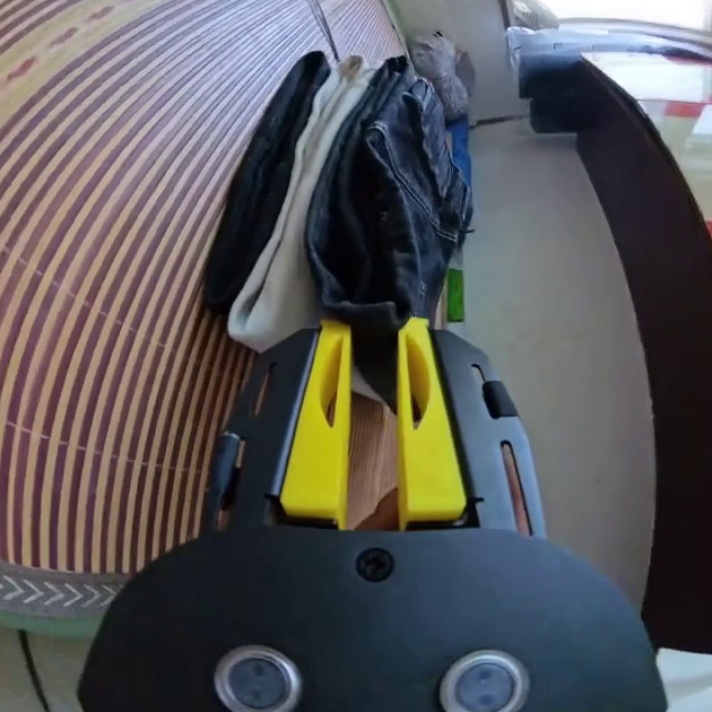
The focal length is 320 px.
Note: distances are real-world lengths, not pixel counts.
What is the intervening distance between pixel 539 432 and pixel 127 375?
1111 mm

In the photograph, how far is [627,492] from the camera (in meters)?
0.740

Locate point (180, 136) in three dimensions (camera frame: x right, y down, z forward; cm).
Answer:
(-14.6, -17.1, 19.3)

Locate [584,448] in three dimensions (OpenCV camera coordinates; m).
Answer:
(0.739, 0.323, 0.855)

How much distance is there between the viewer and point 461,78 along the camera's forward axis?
1073mm

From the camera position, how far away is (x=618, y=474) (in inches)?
30.43

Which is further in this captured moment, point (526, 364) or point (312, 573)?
point (526, 364)

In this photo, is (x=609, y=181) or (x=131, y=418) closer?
(x=131, y=418)

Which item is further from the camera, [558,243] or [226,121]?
[558,243]

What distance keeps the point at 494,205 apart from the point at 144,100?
1450mm

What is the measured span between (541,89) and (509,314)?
1055mm

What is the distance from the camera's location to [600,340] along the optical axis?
908 mm

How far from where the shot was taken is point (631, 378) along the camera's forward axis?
2.698 ft

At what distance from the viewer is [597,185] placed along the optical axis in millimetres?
1004

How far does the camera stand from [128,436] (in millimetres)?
179

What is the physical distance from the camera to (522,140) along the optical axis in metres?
1.275

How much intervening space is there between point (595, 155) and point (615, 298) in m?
0.656

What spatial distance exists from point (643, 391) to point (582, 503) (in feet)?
1.385

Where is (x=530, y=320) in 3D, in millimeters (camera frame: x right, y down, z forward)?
(647, -121, 1059)

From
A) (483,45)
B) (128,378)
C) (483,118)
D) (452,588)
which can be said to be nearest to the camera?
(452,588)

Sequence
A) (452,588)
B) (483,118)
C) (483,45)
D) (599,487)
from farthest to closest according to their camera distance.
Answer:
(483,118) → (483,45) → (599,487) → (452,588)

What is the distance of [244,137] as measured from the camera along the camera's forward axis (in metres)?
0.254

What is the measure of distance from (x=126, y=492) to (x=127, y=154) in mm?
229
